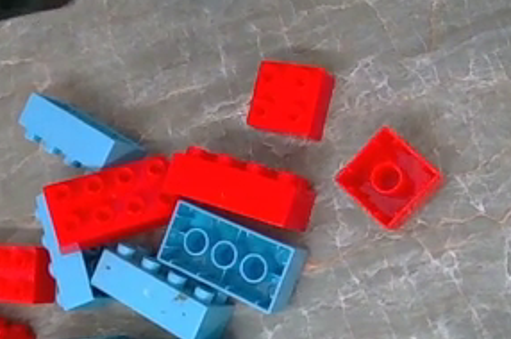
**Question:** The small red studded plastic brick at (390, 179): how wide?
**Answer:** About 33 mm

**Question:** Straight-line distance, the small red studded plastic brick at (390, 179) to the light blue brick at (247, 266)?
**Answer:** About 75 mm

**Question:** From where this photo was taken, how far away is the light blue brick at (247, 266)?
**Answer:** About 322 mm

**Question:** Depth of the small red studded plastic brick at (390, 179) from the viewer?
**Answer:** About 298 mm

